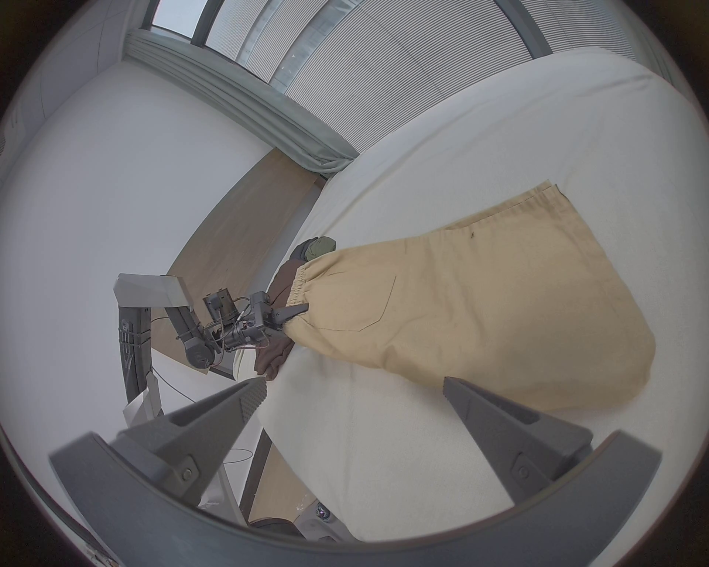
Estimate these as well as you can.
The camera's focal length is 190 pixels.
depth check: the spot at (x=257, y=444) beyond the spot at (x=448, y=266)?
yes
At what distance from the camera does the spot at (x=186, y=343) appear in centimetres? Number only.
28.2
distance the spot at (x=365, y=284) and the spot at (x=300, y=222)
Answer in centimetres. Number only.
102.8
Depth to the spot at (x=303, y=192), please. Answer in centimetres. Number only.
121.2
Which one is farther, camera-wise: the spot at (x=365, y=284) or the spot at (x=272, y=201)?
spot at (x=272, y=201)
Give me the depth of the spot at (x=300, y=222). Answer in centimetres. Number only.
117.4
